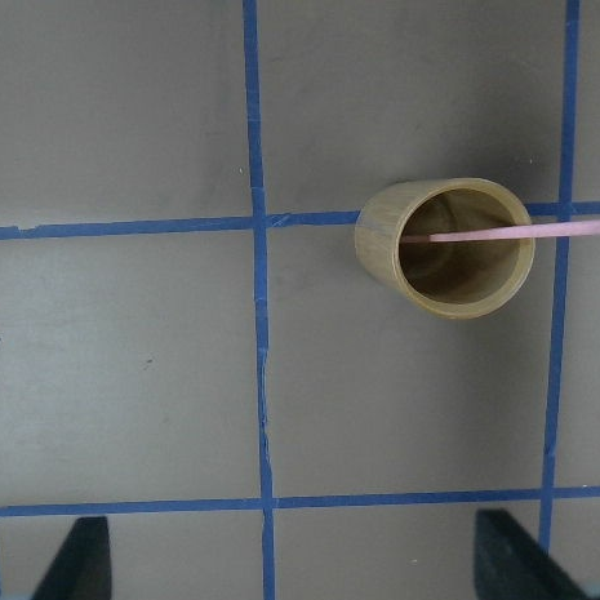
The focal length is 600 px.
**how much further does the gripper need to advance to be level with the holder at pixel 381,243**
Something like 22.4 cm.

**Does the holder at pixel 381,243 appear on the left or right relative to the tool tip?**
right

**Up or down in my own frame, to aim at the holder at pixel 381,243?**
Looks like up.

